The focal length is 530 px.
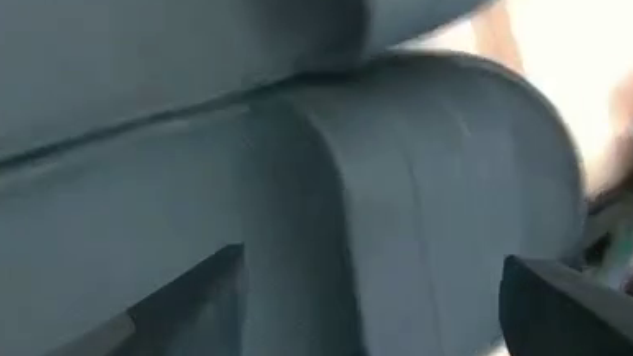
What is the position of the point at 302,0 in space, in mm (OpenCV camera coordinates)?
(-3, -45, 133)

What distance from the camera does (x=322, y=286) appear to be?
0.491 ft

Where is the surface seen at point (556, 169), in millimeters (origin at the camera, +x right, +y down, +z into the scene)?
(91, -3, 200)

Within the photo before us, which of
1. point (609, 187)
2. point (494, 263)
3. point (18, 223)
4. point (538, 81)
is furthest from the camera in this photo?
point (609, 187)

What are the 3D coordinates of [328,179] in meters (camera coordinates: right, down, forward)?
(0.003, 0.000, 0.133)

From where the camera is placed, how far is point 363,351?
0.140m

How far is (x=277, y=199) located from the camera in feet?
0.476

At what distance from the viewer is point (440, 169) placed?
144mm

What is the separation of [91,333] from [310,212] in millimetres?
79

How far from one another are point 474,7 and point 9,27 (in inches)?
4.69

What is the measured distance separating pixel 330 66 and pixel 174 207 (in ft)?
0.181

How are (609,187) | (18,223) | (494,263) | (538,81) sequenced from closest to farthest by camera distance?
(18,223), (494,263), (538,81), (609,187)

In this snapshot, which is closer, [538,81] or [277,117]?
[277,117]

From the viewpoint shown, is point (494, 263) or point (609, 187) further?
point (609, 187)

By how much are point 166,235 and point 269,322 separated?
40mm

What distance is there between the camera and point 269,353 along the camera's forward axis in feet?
0.525

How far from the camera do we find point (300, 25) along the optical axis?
5.38 inches

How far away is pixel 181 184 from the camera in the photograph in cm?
14.1

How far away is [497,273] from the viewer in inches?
6.26

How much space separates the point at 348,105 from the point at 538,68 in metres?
0.120

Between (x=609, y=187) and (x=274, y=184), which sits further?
(x=609, y=187)

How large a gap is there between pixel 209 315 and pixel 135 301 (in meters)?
0.073

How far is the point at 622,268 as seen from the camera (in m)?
0.224
